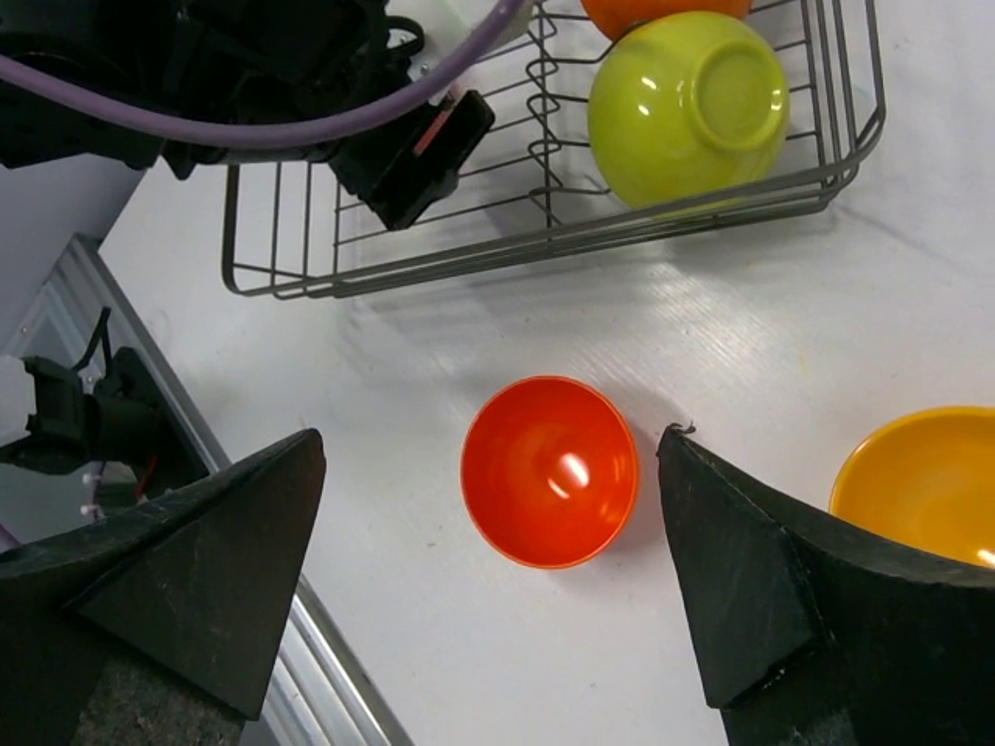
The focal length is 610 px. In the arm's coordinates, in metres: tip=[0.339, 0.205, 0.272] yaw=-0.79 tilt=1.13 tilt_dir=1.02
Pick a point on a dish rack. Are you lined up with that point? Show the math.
Dish rack: pixel (534, 201)
Going straight down, the gripper lands at: (691, 473)
Error right in the picture ≈ -0.100 m
Error up in the picture ≈ 0.196 m
Picture right, in the arm's axes = (cos(yaw), sin(yaw)) = (cos(-0.79), sin(-0.79)) = (0.704, -0.710)
Picture up, in the arm's axes = (-sin(yaw), cos(yaw)) = (0.710, 0.704)
Move = error right · picture right + error up · picture up = -0.100 · (0.704, -0.710) + 0.196 · (0.710, 0.704) = (0.069, 0.209) m
Goal = tip + move = (0.339, 0.205) + (0.069, 0.209) = (0.408, 0.414) m
Distance to move = √(0.069² + 0.209²) = 0.220 m
Lined up (within 0.02 m)? 0.220 ≥ 0.02, so no
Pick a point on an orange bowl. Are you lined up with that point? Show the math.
Orange bowl: pixel (551, 465)
Going straight down, the gripper lands at: (691, 473)
Error right in the picture ≈ -0.086 m
Error up in the picture ≈ 0.006 m
Picture right, in the arm's axes = (cos(yaw), sin(yaw)) = (cos(-0.79), sin(-0.79)) = (0.704, -0.710)
Picture up, in the arm's axes = (-sin(yaw), cos(yaw)) = (0.710, 0.704)
Move = error right · picture right + error up · picture up = -0.086 · (0.704, -0.710) + 0.006 · (0.710, 0.704) = (-0.056, 0.065) m
Goal = tip + move = (0.339, 0.205) + (-0.056, 0.065) = (0.283, 0.270) m
Distance to move = √((-0.056)² + 0.065²) = 0.086 m
Lined up (within 0.02 m)? 0.086 ≥ 0.02, so no
